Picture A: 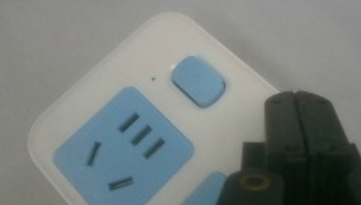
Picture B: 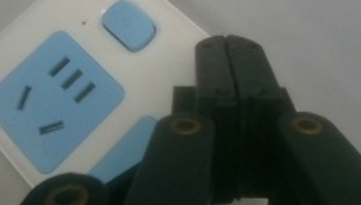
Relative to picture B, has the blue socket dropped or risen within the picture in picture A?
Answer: dropped
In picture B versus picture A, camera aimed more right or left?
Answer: right
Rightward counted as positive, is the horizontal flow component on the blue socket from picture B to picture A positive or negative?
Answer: positive
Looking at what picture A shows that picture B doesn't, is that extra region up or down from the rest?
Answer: up
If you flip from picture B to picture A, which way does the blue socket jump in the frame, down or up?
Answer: down
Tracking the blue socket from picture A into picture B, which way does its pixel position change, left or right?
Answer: left
